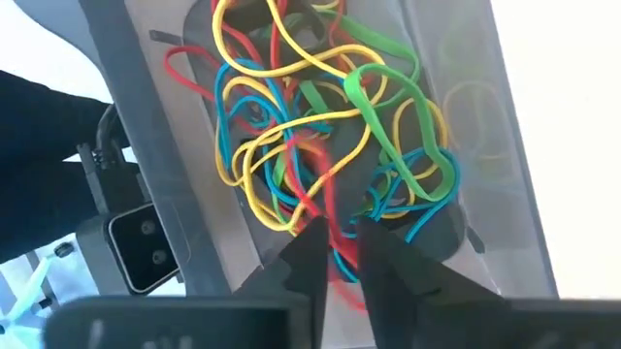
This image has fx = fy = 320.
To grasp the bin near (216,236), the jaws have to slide left.
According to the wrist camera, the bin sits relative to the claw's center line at 5.4 centimetres down.
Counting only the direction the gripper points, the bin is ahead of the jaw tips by 8.2 centimetres.
